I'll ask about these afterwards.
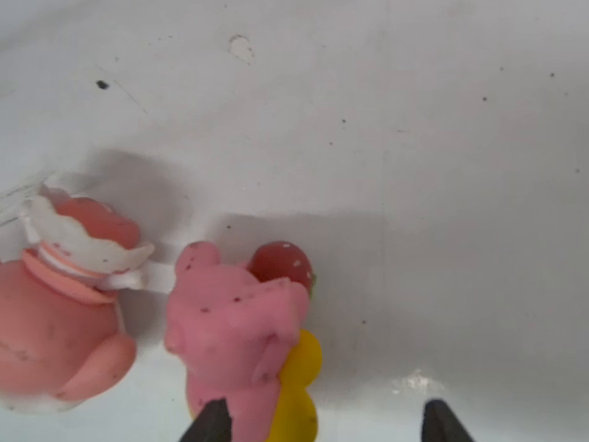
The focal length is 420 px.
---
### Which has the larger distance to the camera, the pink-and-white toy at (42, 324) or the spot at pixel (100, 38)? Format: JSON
{"result": "spot at pixel (100, 38)"}

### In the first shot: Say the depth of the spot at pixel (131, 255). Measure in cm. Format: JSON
{"result_cm": 13.2}

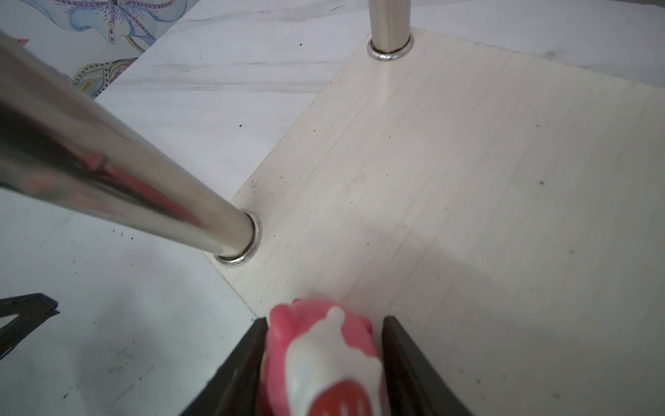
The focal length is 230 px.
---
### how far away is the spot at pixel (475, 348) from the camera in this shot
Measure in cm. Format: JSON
{"result_cm": 9.0}

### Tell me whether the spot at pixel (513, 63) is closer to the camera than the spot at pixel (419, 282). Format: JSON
{"result": false}

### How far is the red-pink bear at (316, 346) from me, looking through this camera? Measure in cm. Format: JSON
{"result_cm": 6.8}

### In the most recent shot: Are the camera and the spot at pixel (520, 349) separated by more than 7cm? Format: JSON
{"result": true}

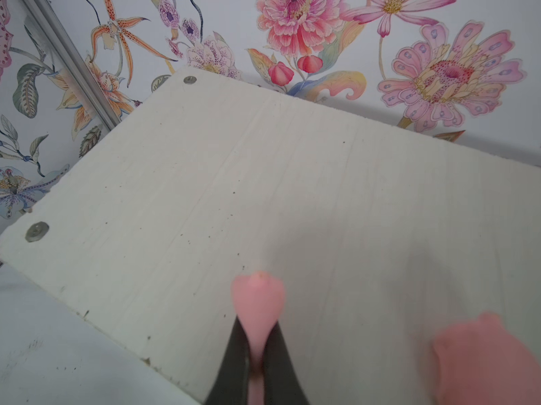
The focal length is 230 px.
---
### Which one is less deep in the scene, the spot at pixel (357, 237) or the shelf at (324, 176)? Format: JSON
{"result": "spot at pixel (357, 237)"}

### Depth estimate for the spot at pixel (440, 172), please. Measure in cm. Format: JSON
{"result_cm": 16.3}

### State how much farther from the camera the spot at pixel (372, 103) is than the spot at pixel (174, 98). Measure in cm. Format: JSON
{"result_cm": 18.5}

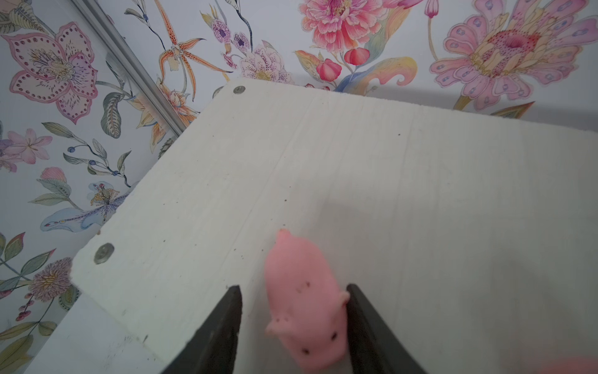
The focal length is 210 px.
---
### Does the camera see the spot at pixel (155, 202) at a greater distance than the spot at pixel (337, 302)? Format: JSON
{"result": true}

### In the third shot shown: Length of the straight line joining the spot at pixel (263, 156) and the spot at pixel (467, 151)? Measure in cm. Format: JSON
{"result_cm": 14.8}

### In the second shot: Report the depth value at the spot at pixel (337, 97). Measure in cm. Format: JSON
{"result_cm": 15.7}

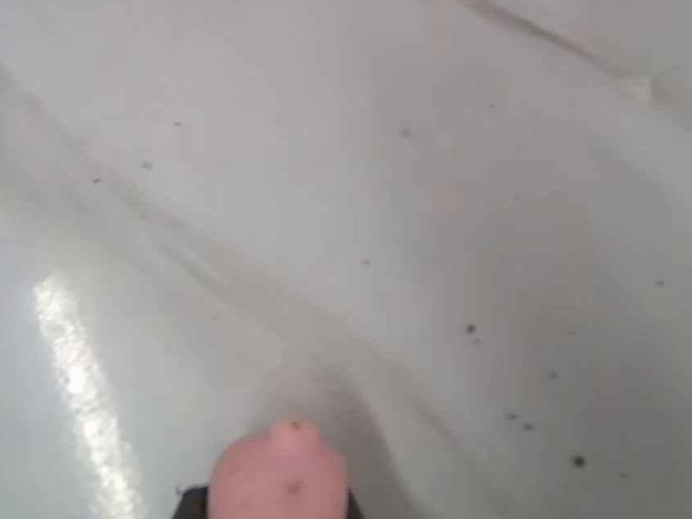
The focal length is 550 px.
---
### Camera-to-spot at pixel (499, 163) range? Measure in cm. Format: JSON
{"result_cm": 12.2}

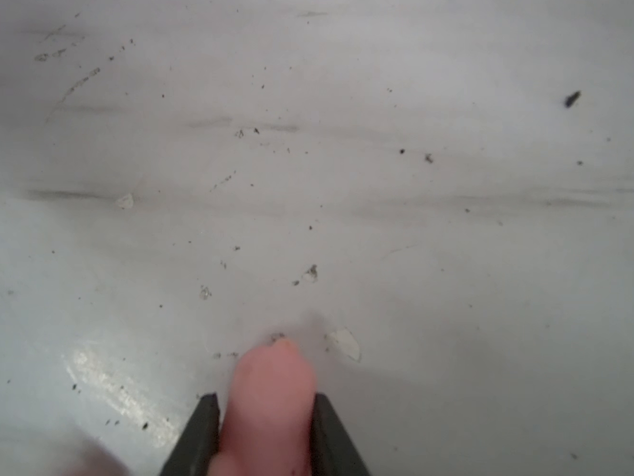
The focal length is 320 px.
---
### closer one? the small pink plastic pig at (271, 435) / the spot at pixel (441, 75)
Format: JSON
{"result": "small pink plastic pig at (271, 435)"}

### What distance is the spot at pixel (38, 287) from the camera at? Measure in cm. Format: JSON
{"result_cm": 10.1}

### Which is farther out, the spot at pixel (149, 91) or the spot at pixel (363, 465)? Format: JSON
{"result": "spot at pixel (149, 91)"}

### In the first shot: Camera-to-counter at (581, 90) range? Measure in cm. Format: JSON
{"result_cm": 13.0}

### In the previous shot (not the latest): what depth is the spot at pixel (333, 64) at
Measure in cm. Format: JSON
{"result_cm": 12.4}

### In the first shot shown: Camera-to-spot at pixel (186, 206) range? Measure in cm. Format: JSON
{"result_cm": 14.9}

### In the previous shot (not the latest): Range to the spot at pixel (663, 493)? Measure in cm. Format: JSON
{"result_cm": 11.2}

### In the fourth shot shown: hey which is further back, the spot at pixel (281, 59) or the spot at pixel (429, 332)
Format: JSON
{"result": "spot at pixel (281, 59)"}

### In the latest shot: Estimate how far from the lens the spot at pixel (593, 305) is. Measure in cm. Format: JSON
{"result_cm": 13.1}

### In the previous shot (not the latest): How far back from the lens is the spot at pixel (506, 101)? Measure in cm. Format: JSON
{"result_cm": 12.5}

